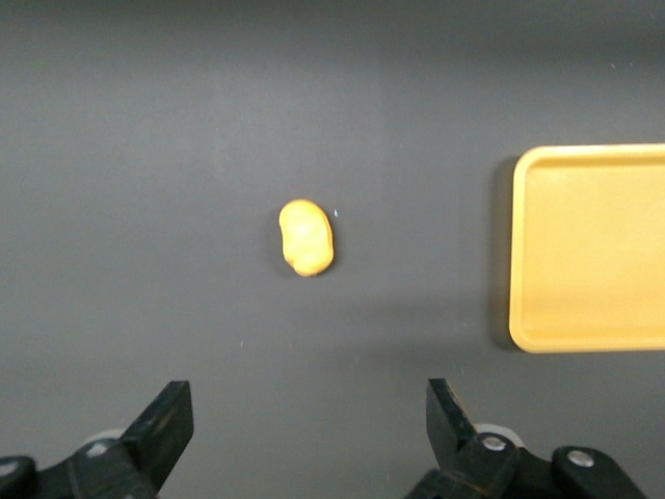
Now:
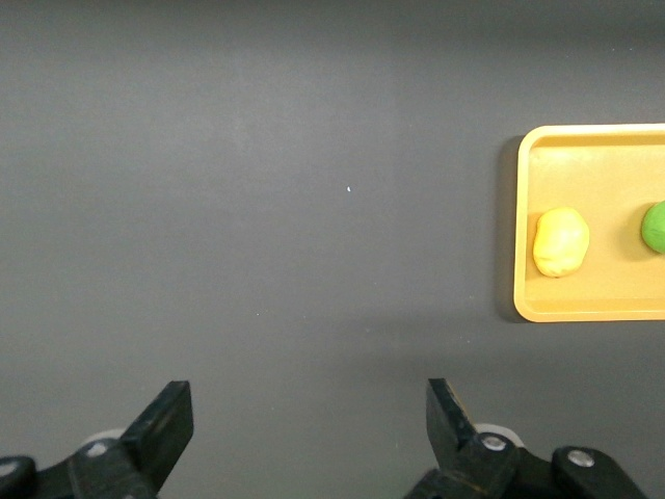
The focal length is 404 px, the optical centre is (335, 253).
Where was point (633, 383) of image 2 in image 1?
[634, 411]
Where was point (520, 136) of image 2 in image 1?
[515, 157]
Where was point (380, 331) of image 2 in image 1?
[370, 360]
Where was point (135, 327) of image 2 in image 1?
[113, 358]
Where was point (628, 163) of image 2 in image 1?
[628, 184]
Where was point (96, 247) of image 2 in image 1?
[70, 275]
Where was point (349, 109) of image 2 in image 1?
[336, 129]
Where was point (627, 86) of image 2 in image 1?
[627, 104]
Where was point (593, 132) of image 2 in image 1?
[593, 153]
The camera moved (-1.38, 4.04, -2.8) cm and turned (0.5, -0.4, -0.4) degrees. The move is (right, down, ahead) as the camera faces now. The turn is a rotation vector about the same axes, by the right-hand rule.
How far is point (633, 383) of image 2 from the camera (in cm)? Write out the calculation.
Same point in image 1: (634, 411)
Lens distortion: small
With the camera's turn undone = (634, 411) rotated by (-0.5, 0.4, 0.4) degrees = (638, 418)
Parallax in y = 418 − 383 = 35 px
Pixels from centre = 418 − 253 = 165 px
Depth = (focal length × move down − pixels from centre × move ahead) / parallax = (404 × 4.04 − 165 × (-2.8)) / 35 = (1632.16 − (-462)) / 35 = 2094.16 / 35 = 59.8 cm
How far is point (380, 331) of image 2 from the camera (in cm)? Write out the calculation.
Same point in image 1: (370, 360)
Lens distortion: small
With the camera's turn undone = (370, 360) rotated by (-0.5, 0.4, 0.4) degrees = (372, 364)
Parallax in y = 364 − 331 = 33 px
Pixels from centre = 364 − 253 = 111 px
Depth = (focal length × move down − pixels from centre × move ahead) / parallax = (404 × 4.04 − 111 × (-2.8)) / 33 = (1632.16 − (-310.8)) / 33 = 1942.96 / 33 = 58.9 cm
